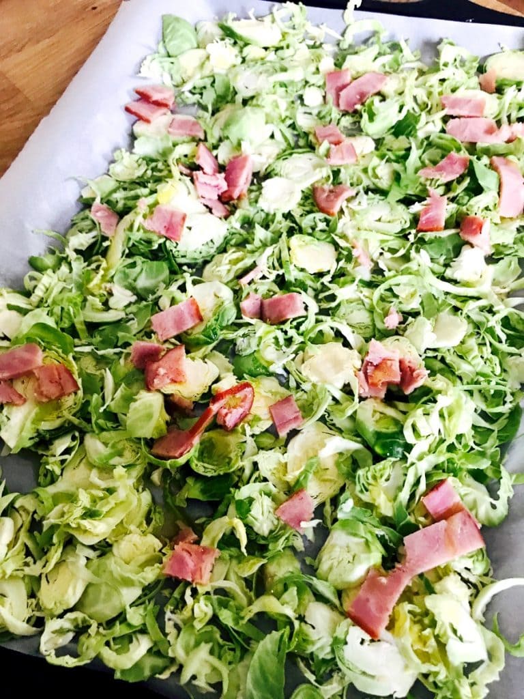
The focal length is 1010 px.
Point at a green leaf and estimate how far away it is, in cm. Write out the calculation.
Pixel: (48, 338)
Edges: (15, 338), (74, 344)
Size in the image = √((74 - 15)² + (344 - 338)²) = 59 px
True size ≈ 2.6 cm
Distance = focal length × true size / size in the image = 1010 × 2.6 / 59 = 44.5 cm
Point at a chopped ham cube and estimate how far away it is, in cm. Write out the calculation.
Pixel: (441, 543)
Edges: (404, 563), (477, 525)
Size in the image = √((477 - 404)² + (563 - 525)²) = 82 px
True size ≈ 3.2 cm
Distance = focal length × true size / size in the image = 1010 × 3.2 / 82 = 39.4 cm
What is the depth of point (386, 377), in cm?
42.4
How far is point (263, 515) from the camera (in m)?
0.39
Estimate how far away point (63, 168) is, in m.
0.49
